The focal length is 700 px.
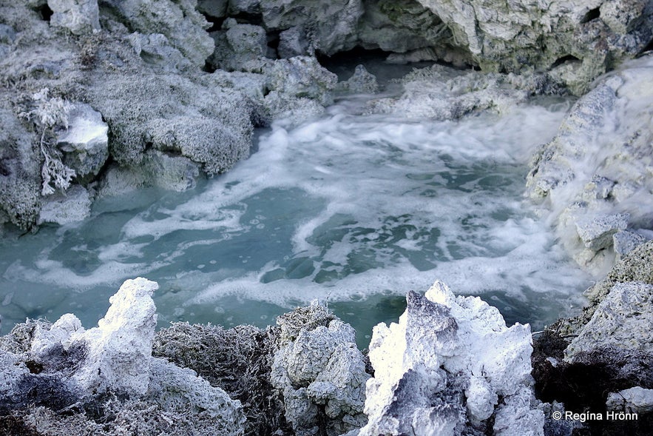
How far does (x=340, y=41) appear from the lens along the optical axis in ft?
25.0

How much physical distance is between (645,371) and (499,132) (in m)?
4.07

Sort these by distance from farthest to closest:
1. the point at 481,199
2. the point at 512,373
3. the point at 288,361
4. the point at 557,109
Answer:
the point at 557,109 → the point at 481,199 → the point at 288,361 → the point at 512,373

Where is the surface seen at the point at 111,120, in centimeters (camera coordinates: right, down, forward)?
(-169, -76, 546)

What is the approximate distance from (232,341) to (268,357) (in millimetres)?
208

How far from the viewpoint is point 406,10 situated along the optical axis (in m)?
7.36

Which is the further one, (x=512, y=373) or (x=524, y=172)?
(x=524, y=172)

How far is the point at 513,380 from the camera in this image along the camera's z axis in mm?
2141

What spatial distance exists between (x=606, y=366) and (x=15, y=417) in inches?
81.7

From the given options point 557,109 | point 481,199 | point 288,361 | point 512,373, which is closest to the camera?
point 512,373

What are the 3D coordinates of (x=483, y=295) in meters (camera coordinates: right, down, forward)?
(1.00, 0.49, 4.42)

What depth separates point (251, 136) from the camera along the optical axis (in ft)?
20.4

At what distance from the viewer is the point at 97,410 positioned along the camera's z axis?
7.36 feet

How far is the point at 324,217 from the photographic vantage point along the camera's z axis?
536 cm

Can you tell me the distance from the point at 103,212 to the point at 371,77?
3.47 meters

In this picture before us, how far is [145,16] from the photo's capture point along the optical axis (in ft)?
21.0

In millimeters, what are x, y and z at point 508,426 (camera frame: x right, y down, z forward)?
(541, 618, 2070)

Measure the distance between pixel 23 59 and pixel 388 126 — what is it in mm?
3242

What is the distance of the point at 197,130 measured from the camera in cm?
562

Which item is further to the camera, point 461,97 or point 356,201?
point 461,97

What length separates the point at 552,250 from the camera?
4.79 m

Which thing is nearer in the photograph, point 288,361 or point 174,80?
point 288,361

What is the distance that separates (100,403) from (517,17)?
5.39 meters
